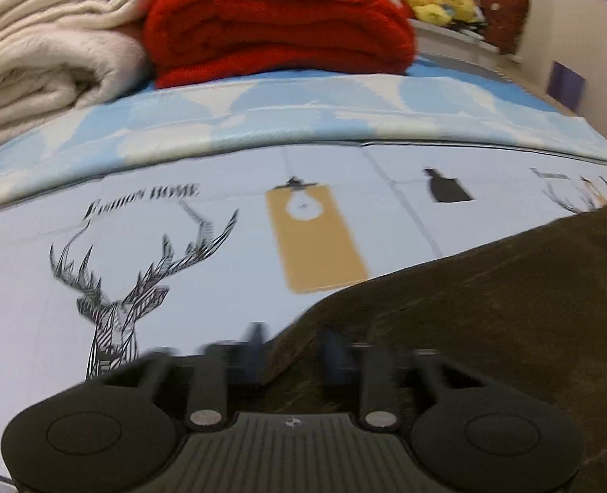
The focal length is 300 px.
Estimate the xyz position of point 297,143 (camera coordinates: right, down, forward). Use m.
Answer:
(-0.007, -0.120, 0.336)

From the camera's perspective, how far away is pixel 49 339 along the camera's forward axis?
15.1 centimetres

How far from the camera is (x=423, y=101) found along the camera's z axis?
475 millimetres

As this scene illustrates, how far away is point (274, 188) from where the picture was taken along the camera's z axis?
0.27 m

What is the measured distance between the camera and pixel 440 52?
0.96m

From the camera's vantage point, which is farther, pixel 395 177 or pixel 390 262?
pixel 395 177

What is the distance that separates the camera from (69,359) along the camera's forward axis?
14.5cm

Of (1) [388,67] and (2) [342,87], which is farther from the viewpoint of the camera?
(1) [388,67]

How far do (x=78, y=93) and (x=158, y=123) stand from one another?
23.8 cm

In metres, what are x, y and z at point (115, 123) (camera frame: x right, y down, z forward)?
(-0.291, -0.196, 0.373)

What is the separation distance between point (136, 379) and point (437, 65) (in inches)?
40.82

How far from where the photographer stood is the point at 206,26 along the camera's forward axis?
15.86 inches

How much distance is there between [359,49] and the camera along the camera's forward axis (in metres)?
0.51

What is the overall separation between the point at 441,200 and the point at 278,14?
43.0 cm

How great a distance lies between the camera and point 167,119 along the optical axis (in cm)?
37.8

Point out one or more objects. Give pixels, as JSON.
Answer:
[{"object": "pants", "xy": [484, 304]}]

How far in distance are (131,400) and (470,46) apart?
150.1cm

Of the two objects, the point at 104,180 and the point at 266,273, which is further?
the point at 104,180
